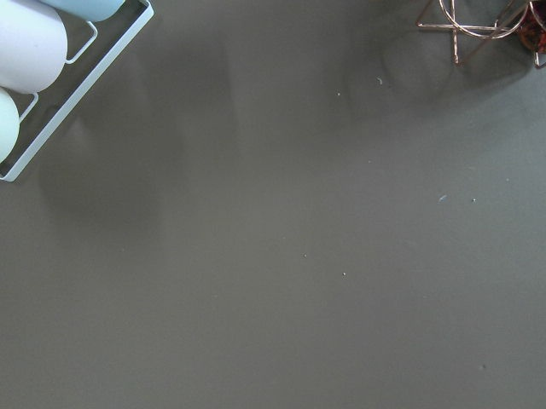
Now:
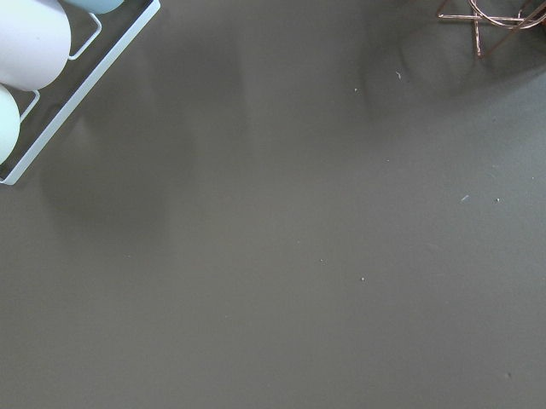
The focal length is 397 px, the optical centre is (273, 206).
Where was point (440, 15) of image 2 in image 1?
[420, 24]
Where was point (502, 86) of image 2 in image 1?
[479, 92]
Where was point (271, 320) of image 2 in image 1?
[256, 313]
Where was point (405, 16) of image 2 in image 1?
[387, 25]
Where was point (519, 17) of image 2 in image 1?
[495, 26]
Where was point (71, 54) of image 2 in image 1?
[68, 58]
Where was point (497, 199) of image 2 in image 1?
[473, 199]
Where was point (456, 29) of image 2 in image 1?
[436, 37]
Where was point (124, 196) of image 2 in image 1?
[118, 193]
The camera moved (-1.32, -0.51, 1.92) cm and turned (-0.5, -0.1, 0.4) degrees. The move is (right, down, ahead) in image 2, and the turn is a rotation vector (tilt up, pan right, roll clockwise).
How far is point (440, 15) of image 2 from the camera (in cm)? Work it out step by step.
Same point in image 1: (420, 24)
Lens distortion: small
With the camera's turn undone = (420, 24) rotated by (0.5, 0.1, -0.4) degrees = (420, 19)
Parallax in x = 420 - 440 = -20 px
Pixels from centre = 420 - 273 = 147 px
Depth = (focal length * move right - pixels from centre * move ahead) / parallax = (397 * (-1.32) - 147 * 1.92) / (-20) = (-524.04 - 282.24) / (-20) = -806.28 / (-20) = 40.3 cm
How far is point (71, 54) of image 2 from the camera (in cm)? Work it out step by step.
Same point in image 1: (68, 58)
Lens distortion: small
With the camera's turn undone = (68, 58) rotated by (0.5, 0.1, -0.4) degrees = (67, 56)
Parallax in x = 67 - 71 = -4 px, too small to triangulate
Depth: about 37.8 cm
